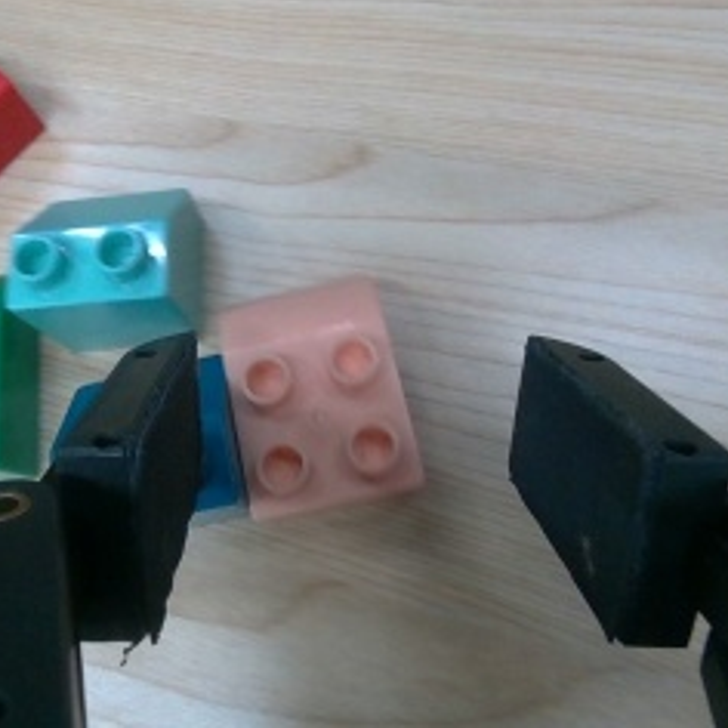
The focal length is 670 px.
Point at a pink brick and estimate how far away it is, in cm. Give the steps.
Pixel: (322, 421)
Edge pixels: (297, 295), (339, 504)
Span in the image = √((339 − 297)² + (504 − 295)²) = 213 px
Real span ≈ 4.2 cm
Distance from the camera = focal length × real span ÷ span in the image = 670 × 4.2 ÷ 213 = 13.2 cm
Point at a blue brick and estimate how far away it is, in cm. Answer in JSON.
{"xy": [103, 273], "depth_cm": 12.6}
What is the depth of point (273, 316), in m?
0.13
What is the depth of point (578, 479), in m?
0.08
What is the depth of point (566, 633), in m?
0.13
